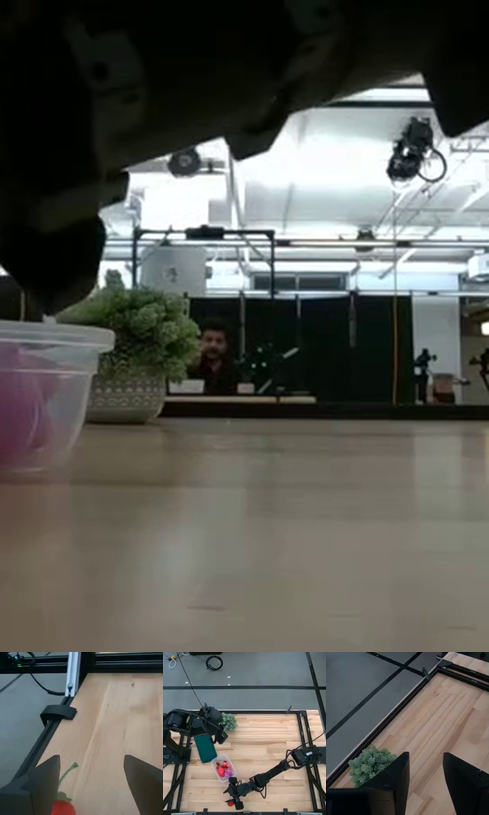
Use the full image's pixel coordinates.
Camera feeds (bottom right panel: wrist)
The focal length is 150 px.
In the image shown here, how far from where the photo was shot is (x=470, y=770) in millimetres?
73

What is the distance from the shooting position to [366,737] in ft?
1.97

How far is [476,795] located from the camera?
0.06m

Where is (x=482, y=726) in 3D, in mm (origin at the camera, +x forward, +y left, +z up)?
(581, -306, 30)

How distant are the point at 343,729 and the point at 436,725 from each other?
1438 millimetres

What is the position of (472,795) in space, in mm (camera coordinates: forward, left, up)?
(62, -28, -27)

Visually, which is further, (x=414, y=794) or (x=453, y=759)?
(x=414, y=794)

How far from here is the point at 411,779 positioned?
0.50 metres

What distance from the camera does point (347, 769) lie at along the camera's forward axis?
21.91 inches

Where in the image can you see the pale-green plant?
(369, 763)

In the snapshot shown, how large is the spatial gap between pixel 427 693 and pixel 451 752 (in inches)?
12.65

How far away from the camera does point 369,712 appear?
1.83 m

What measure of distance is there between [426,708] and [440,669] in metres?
0.27

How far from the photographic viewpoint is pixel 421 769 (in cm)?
51.6

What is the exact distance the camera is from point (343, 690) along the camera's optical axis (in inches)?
82.38

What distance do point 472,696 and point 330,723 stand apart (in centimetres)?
170.1

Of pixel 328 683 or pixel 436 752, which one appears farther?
pixel 328 683

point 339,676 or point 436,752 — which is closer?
point 436,752
